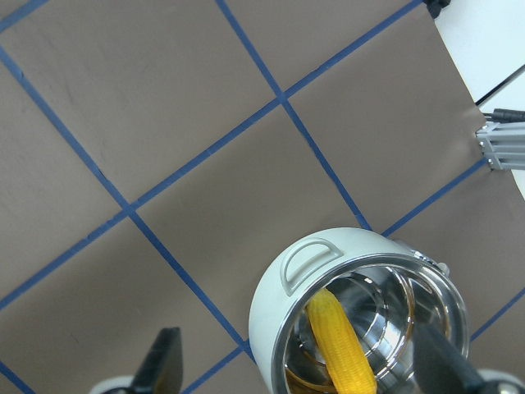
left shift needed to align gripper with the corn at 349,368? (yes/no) No
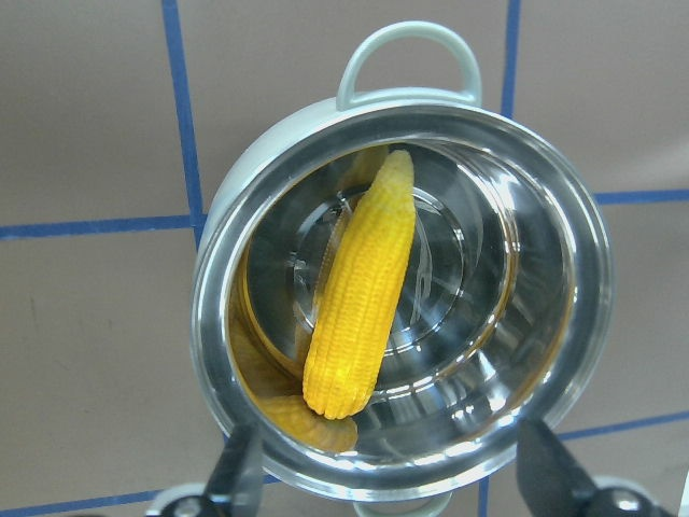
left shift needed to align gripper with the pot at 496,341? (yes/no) No
